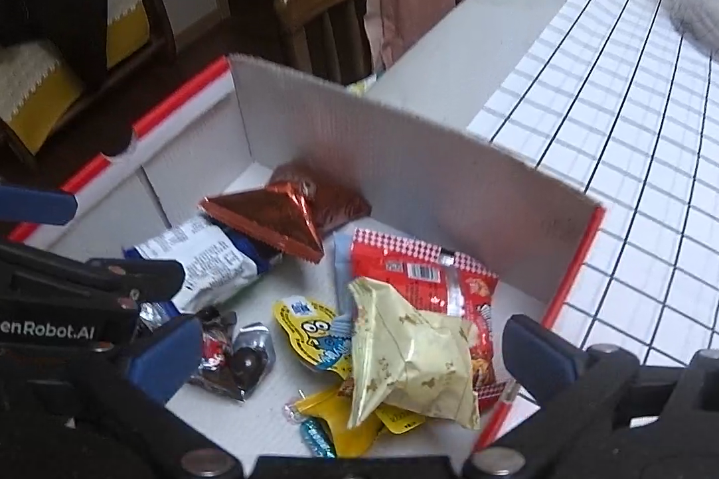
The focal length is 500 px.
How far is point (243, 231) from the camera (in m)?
0.311
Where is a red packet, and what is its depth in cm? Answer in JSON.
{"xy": [432, 284], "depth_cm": 28.6}
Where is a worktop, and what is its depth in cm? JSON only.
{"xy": [698, 218], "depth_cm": 35.2}
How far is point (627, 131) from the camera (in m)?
0.425
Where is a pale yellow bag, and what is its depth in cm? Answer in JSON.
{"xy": [412, 361], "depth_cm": 20.3}
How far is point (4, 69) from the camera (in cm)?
122.4
